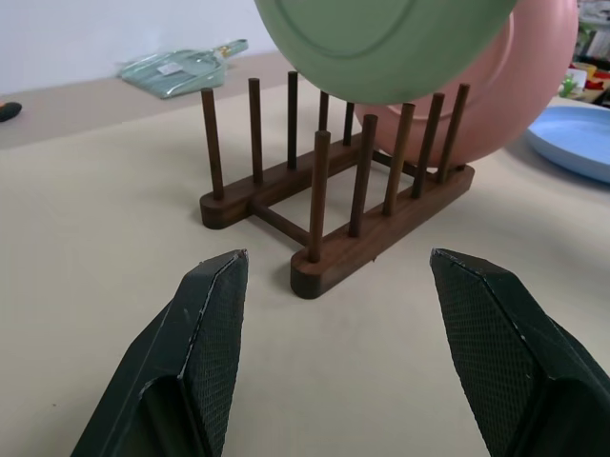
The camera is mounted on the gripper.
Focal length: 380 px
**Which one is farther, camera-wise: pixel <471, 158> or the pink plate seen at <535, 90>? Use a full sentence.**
Checking pixel <471, 158> against the pink plate seen at <535, 90>, the farther from the camera turns out to be pixel <471, 158>.

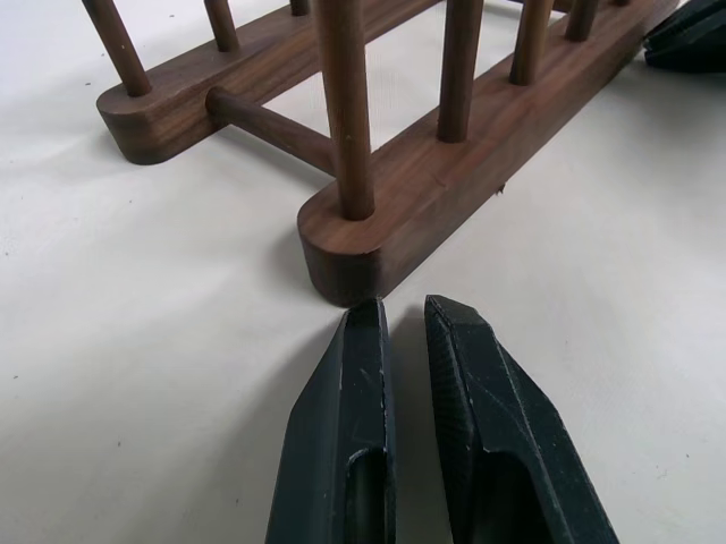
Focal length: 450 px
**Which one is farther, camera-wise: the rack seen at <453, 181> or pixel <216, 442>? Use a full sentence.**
Checking the rack seen at <453, 181> against pixel <216, 442>, the farther from the camera turns out to be the rack seen at <453, 181>.

